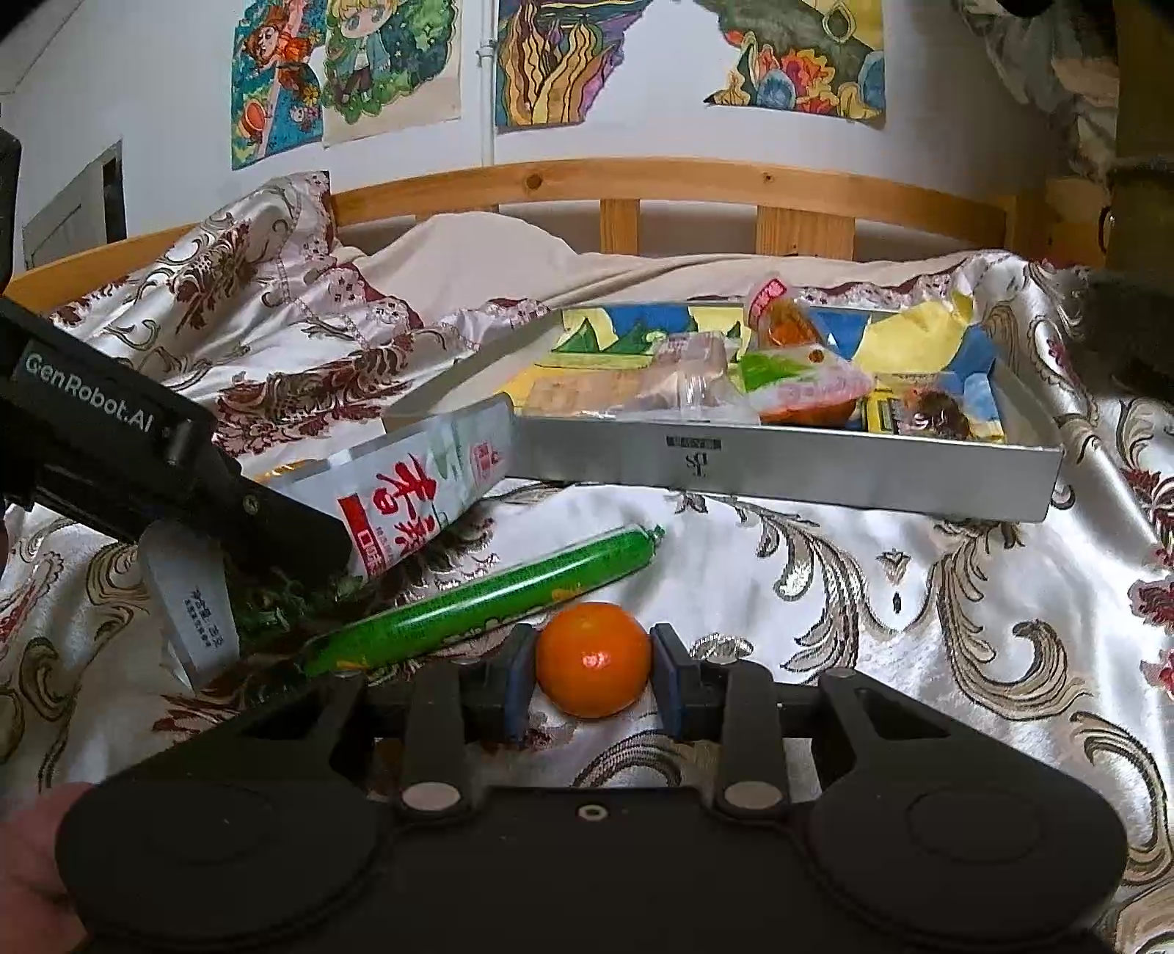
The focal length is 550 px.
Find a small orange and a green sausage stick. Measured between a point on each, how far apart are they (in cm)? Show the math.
Small orange: pixel (593, 654), depth ≈ 12.8 cm
Green sausage stick: pixel (483, 604), depth ≈ 18.5 cm
Offset across the image ≈ 3.8 cm
Depth offset = 18.5 − 12.8 = 5.7 cm
Total distance = √(offset across the image² + depth offset²) = √(3.8² + 5.7²) = 6.9 cm
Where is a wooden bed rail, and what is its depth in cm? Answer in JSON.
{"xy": [808, 210], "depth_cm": 54.0}
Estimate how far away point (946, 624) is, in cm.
16.4
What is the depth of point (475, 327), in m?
0.49
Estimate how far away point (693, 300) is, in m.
0.49
